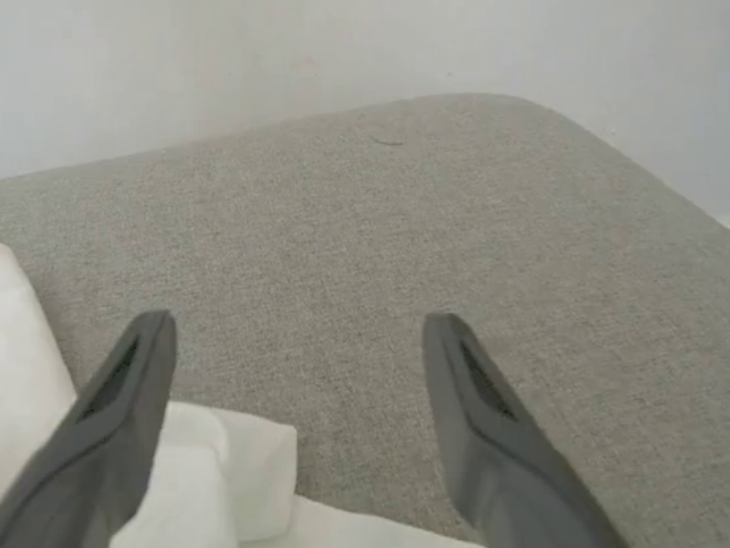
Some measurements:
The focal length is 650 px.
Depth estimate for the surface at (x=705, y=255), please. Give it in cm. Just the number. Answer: 28.5
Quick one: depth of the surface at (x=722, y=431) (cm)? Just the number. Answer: 21.0
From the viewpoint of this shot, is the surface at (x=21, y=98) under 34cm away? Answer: No.
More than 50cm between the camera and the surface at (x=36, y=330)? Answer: No.
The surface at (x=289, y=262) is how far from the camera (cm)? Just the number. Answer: 27.1
